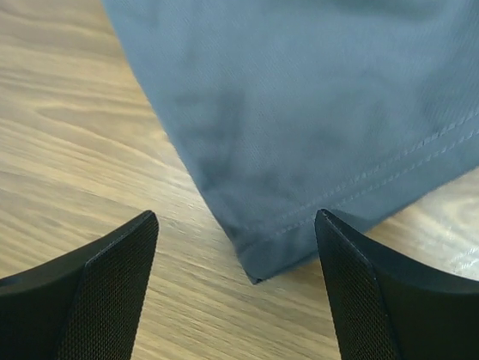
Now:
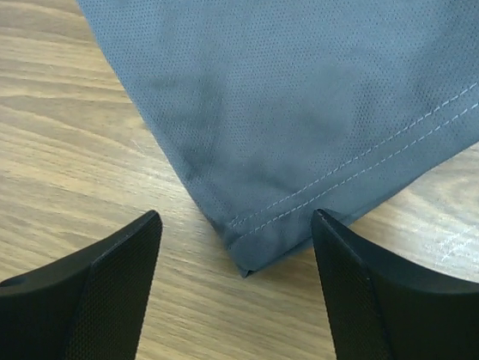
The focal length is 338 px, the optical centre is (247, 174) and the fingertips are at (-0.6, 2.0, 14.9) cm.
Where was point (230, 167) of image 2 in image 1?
[244, 180]
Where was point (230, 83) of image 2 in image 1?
[247, 101]
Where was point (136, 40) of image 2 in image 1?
[161, 59]
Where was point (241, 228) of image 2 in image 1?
[251, 237]
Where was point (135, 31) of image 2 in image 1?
[161, 51]
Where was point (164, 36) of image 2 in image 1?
[187, 56]
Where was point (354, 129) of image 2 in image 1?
[363, 147]
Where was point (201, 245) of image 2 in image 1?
[216, 252]
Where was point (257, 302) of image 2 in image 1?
[268, 309]
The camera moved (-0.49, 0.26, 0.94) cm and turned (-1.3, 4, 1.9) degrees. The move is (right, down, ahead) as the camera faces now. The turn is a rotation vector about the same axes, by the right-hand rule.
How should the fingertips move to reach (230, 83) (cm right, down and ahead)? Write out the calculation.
Same point in image 1: (247, 101)
Lens distortion: small
Corrected for the turn = (247, 101) rotated by (1.3, -4, -1.9) degrees = (221, 93)
Disparity in y = 93 − 83 = 10 px
Pixels from centre = 93 − 174 = -81 px
Depth = (focal length × move down − pixels from centre × move ahead) ÷ disparity = (338 × 0.26 − (-81) × 0.94) ÷ 10 = (87.88 − (-76.14)) ÷ 10 = 164.02 ÷ 10 = 16.4 cm
Right of the camera = (x − centre x) × depth ÷ focal length = (230 − 247) × 16.4 ÷ 338 = -0.8 cm
Down from the camera = (y − centre y) × depth ÷ focal length = (83 − 174) × 16.4 ÷ 338 = -4.4 cm
From the fingertips = (right, down, depth) − fingertips = (-0.8, -4.4, 16.4) − (-0.6, 2.0, 14.9) = (-0.2, -6.4, 1.5) cm
Is that point where the fingertips would close? no
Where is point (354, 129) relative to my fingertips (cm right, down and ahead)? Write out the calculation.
Same point in image 1: (363, 147)
Lens distortion: small
Corrected for the turn = (363, 147) rotated by (1.3, -4, -1.9) degrees = (336, 137)
Disparity in x = 336 − 354 = -18 px
Pixels from centre = 336 − 247 = 89 px
Depth = (focal length × move right − pixels from centre × move ahead) ÷ disparity = (338 × (-0.49) − 89 × 0.94) ÷ (-18) = (-165.62 − 83.66) ÷ (-18) = -249.28 ÷ (-18) = 13.8 cm
Right of the camera = (x − centre x) × depth ÷ focal length = (354 − 247) × 13.8 ÷ 338 = 4.4 cm
Down from the camera = (y − centre y) × depth ÷ focal length = (129 − 174) × 13.8 ÷ 338 = -1.8 cm
From the fingertips = (right, down, depth) − fingertips = (4.4, -1.8, 13.8) − (-0.6, 2.0, 14.9) = (5.0, -3.8, -1.1) cm
Is that point where the fingertips would close? no
